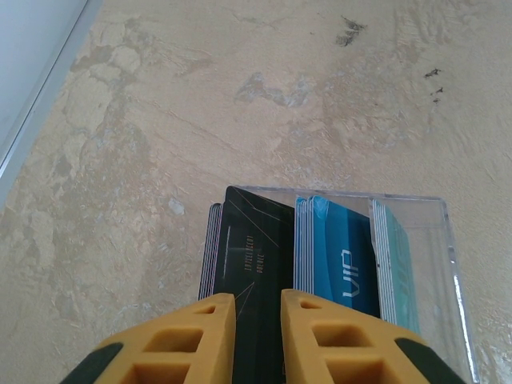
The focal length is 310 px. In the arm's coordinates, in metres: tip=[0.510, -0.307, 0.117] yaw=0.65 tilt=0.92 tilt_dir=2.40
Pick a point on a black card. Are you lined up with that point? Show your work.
Black card: at (255, 240)
Going straight down, the gripper lands at: (275, 312)
Gap right in the image: about -0.007 m
Gap up in the image: about 0.029 m
Image right, in the arm's axes = (cos(yaw), sin(yaw)) = (cos(0.65), sin(0.65)) = (0.796, 0.605)
Image up, in the arm's axes = (-sin(yaw), cos(yaw)) = (-0.605, 0.796)
Move = gap right * image right + gap up * image up = -0.007 * (0.796, 0.605) + 0.029 * (-0.605, 0.796) = (-0.023, 0.019) m
New position = tip + move = (0.510, -0.307) + (-0.023, 0.019) = (0.487, -0.288) m
Length of the move = sqrt((-0.023)^2 + 0.019^2) = 0.030 m
Lined up (within 0.02 m)? 0.030 >= 0.02, so no
